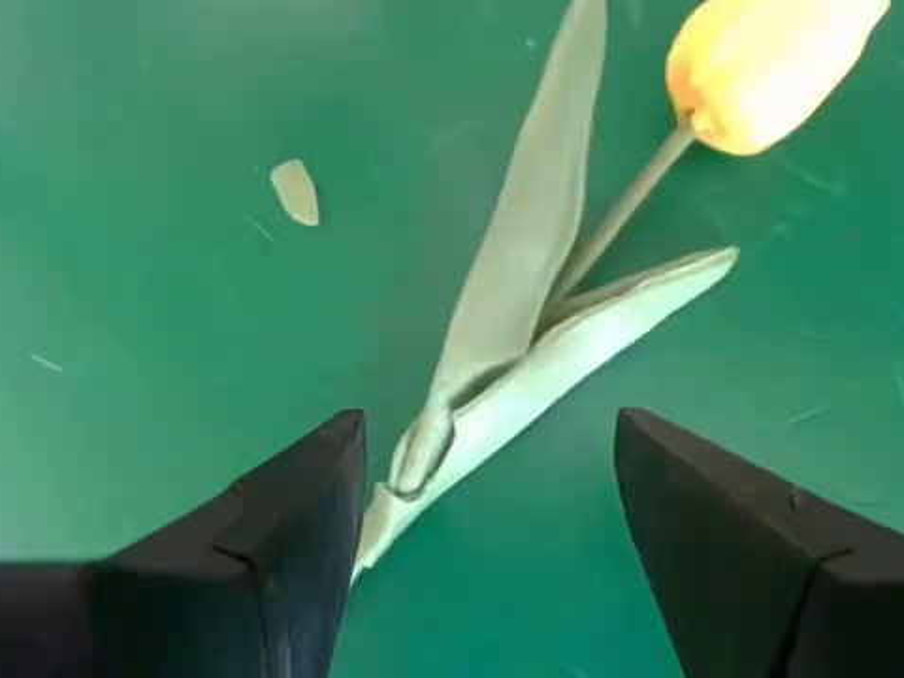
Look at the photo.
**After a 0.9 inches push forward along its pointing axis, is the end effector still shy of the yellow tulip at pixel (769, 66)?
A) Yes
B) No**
A

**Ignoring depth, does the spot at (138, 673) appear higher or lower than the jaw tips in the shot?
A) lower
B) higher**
A

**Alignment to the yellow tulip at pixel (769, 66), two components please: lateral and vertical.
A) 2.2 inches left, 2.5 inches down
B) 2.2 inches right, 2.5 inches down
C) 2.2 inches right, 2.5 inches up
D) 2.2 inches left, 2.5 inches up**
C

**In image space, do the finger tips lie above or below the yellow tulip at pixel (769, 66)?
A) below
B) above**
A

